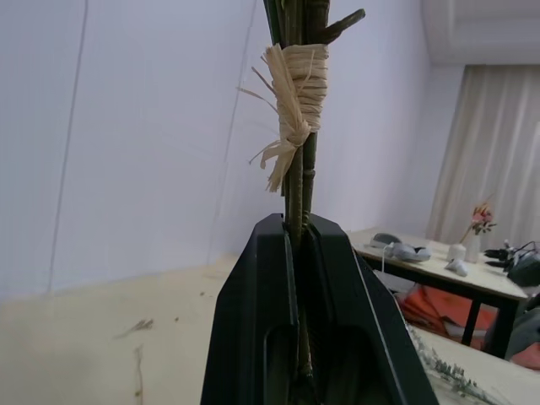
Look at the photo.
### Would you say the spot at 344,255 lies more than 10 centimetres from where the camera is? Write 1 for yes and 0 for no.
0

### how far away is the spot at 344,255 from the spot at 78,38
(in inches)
21.3 inches.

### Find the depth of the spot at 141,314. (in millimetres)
497 millimetres.

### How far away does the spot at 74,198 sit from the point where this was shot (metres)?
0.505 metres.

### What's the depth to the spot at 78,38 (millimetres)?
461 millimetres.

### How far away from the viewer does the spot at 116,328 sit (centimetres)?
44.6 centimetres.

